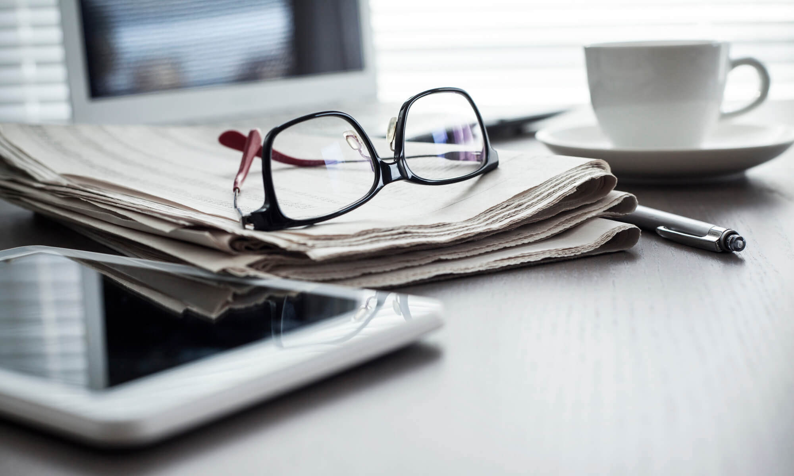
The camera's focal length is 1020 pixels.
In this image, is the white coffee cup over 46 centimeters away from the camera? Reply YES or NO.
YES

Using depth, how far is the white coffee cup at (662, 89) from the eyeglass lens at (320, 167)?
23.1 centimeters

Find the real distance, not the image one, between the pen clip at (694, 238) and the eyeglasses at (351, 158).
17.8 centimeters

Depth-wise, the surface at (722, 385) or the eyeglasses: which comes first?
the surface at (722, 385)

